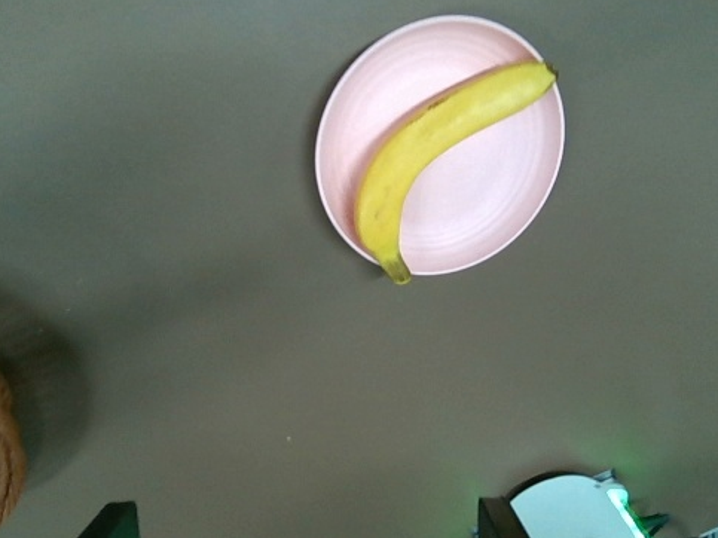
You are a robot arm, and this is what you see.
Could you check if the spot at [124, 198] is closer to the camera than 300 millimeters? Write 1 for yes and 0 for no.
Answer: 0
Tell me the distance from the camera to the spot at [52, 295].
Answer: Looks like 453 millimeters.
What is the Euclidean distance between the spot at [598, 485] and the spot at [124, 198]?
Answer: Somewhere around 603 millimeters.
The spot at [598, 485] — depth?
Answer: I'd estimate 670 millimeters.
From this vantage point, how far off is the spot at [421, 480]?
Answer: Maybe 620 millimeters.
